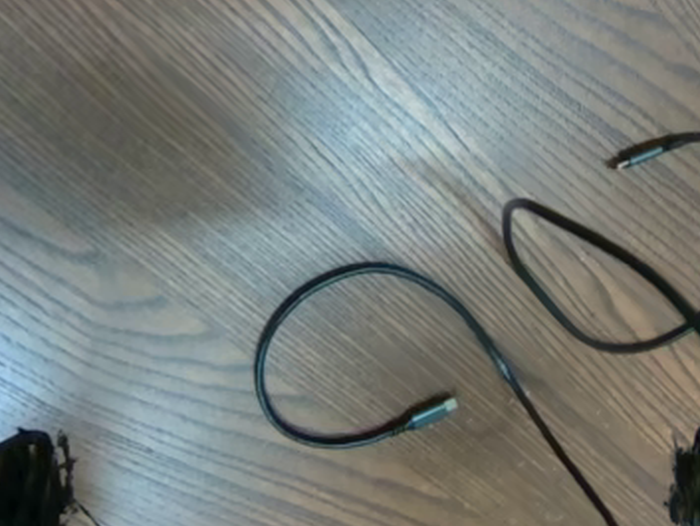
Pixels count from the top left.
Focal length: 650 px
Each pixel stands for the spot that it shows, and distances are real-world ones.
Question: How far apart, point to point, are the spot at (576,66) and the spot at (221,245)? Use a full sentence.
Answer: The real-world distance between the spot at (576,66) and the spot at (221,245) is approximately 21 cm.

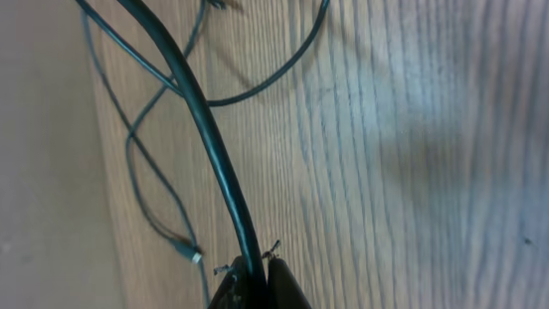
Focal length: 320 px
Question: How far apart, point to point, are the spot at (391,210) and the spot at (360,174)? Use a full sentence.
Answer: The real-world distance between the spot at (391,210) and the spot at (360,174) is approximately 3 cm.

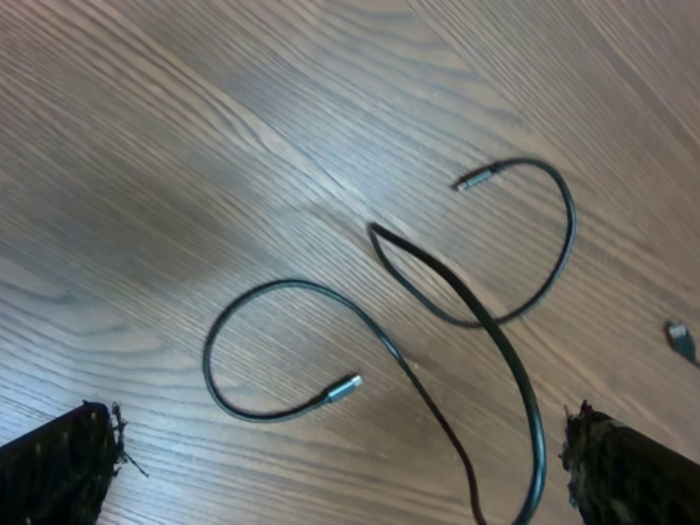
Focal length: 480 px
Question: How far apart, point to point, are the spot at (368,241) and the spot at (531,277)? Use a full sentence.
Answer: The real-world distance between the spot at (368,241) and the spot at (531,277) is approximately 15 cm.

